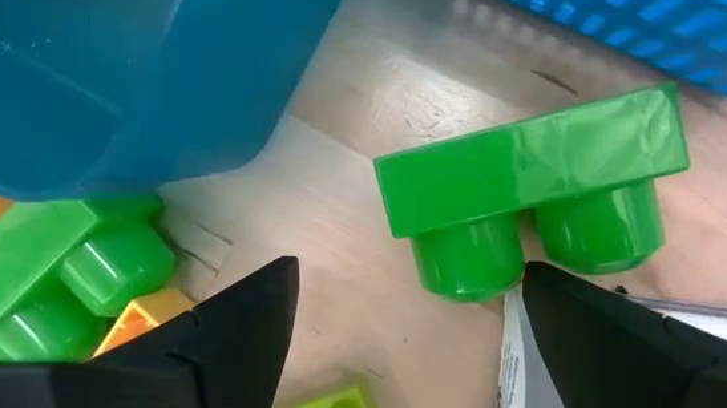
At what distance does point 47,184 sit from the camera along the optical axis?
0.081 m

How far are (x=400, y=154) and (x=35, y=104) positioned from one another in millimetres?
105

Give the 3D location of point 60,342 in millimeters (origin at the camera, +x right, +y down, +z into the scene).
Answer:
(-86, 39, 124)

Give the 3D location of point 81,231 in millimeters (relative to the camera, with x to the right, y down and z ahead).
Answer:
(-74, 7, 114)

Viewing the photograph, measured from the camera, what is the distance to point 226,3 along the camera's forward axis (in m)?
0.078

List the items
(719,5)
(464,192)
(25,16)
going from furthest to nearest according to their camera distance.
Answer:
1. (25,16)
2. (464,192)
3. (719,5)

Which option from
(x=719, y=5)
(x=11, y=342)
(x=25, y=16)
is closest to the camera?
(x=719, y=5)

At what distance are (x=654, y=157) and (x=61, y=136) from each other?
139 millimetres

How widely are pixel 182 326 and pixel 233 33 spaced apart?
5.5 centimetres

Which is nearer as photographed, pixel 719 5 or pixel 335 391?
pixel 719 5

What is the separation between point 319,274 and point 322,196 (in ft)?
0.079

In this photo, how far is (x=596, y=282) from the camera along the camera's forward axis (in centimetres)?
11.8

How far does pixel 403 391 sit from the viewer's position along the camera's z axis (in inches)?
5.05

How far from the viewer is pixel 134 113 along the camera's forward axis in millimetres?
73

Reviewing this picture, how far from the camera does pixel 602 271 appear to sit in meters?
0.098

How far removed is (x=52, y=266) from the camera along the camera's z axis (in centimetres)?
11.6

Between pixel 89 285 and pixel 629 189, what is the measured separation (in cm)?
13.7

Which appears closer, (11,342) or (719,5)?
(719,5)

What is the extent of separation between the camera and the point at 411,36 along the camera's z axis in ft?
0.420

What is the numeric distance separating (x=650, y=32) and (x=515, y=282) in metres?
0.063

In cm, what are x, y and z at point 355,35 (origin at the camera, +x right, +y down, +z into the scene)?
(-0.2, -5.1, 13.1)

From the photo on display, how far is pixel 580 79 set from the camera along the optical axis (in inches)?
4.70

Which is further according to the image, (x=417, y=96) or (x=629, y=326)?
(x=417, y=96)
